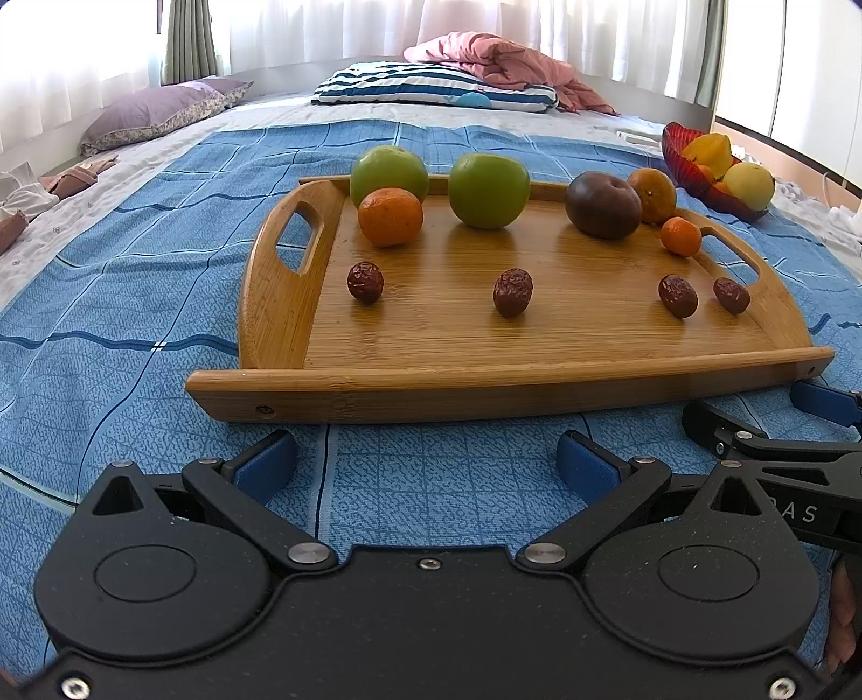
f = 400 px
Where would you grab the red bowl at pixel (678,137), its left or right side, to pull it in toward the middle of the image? left
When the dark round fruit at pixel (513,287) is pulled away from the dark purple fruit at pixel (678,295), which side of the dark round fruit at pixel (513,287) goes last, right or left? right
